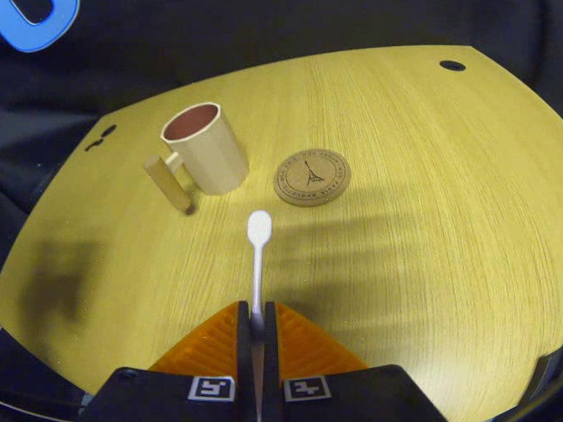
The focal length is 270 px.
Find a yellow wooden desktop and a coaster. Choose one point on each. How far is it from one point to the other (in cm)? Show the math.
Yellow wooden desktop: pixel (422, 233), depth ≈ 21.0 cm
Coaster: pixel (311, 176), depth ≈ 30.9 cm
Offset in the image plane ≈ 10.8 cm
Depth offset = 30.9 − 21.0 = 9.9 cm
Straight-line distance = √(offset in the image plane² + depth offset²) = √(10.8² + 9.9²) = 14.7 cm
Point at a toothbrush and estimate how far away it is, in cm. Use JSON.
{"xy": [258, 238], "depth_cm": 15.5}
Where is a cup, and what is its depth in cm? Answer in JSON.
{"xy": [205, 148], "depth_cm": 28.5}
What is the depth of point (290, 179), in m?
0.319
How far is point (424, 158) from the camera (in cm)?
26.4
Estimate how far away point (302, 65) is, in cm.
53.3
